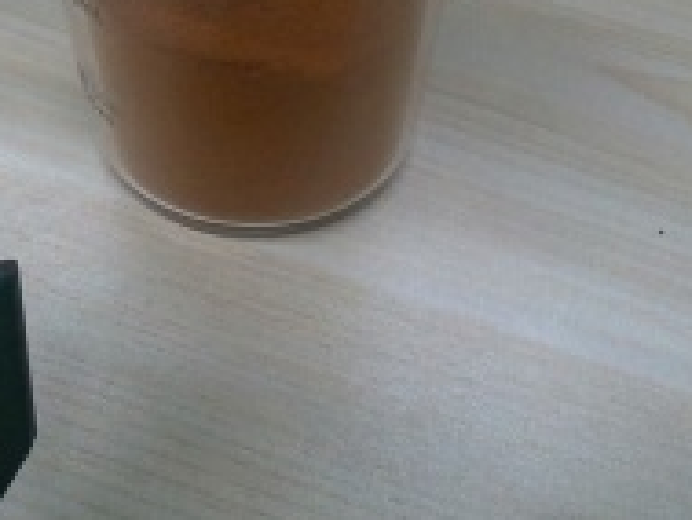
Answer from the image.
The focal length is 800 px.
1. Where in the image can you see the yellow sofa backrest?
not in this picture
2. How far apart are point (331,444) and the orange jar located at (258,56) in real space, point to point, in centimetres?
7.1
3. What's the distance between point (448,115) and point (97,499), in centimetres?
12.0
